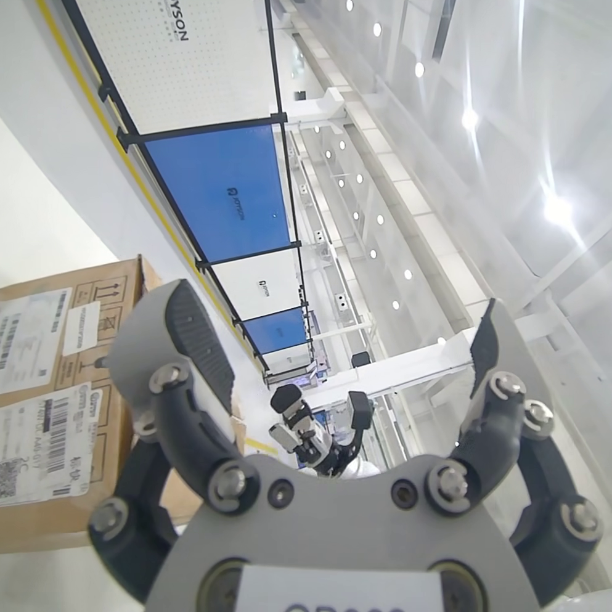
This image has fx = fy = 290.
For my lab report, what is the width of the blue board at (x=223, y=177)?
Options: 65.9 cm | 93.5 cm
93.5 cm
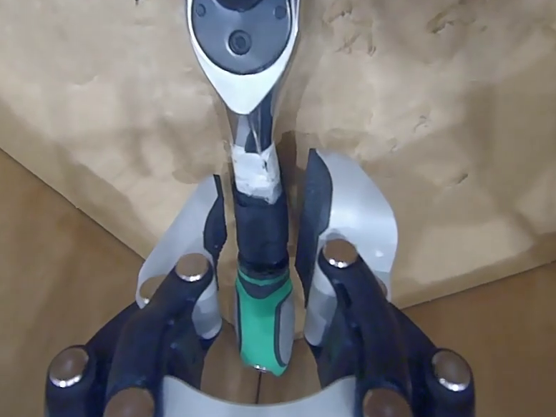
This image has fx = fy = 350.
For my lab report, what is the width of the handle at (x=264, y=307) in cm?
2.4 cm
